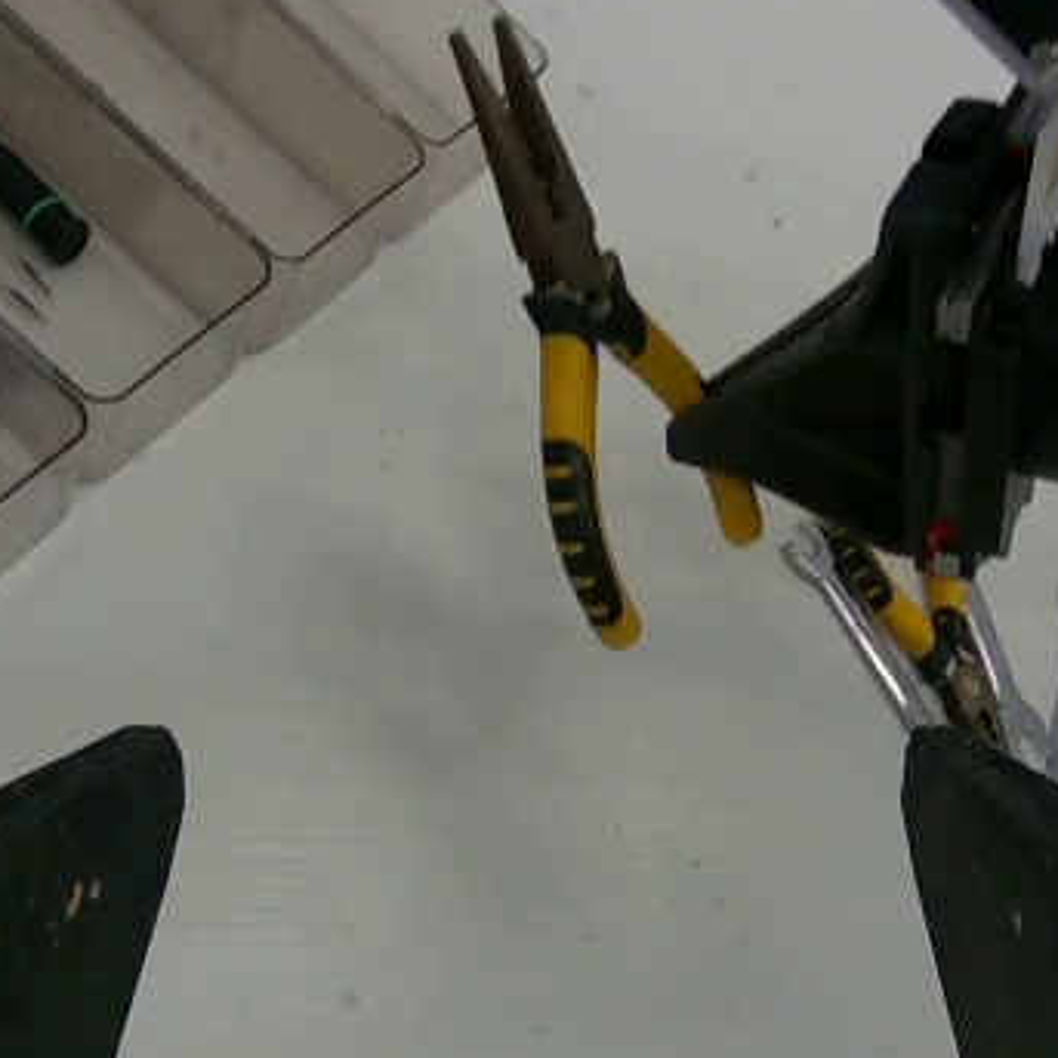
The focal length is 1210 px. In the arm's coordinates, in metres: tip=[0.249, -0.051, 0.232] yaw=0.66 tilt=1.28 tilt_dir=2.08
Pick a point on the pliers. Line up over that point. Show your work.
Pliers: at (936, 633)
Where the gripper would land: (210, 943)
Error right in the picture ≈ 0.282 m
Error up in the picture ≈ 0.137 m
Picture right, in the arm's axes = (cos(yaw), sin(yaw)) = (cos(0.66), sin(0.66)) = (0.790, 0.613)
Picture up, in the arm's axes = (-sin(yaw), cos(yaw)) = (-0.613, 0.790)
Move = error right × picture right + error up × picture up = 0.282 × (0.790, 0.613) + 0.137 × (-0.613, 0.790) = (0.139, 0.281) m
Goal = tip + move = (0.249, -0.051) + (0.139, 0.281) = (0.388, 0.230) m
Length of the move = √(0.139² + 0.281²) = 0.313 m
Lined up already (within 0.02 m)? 0.313 ≥ 0.02, so no
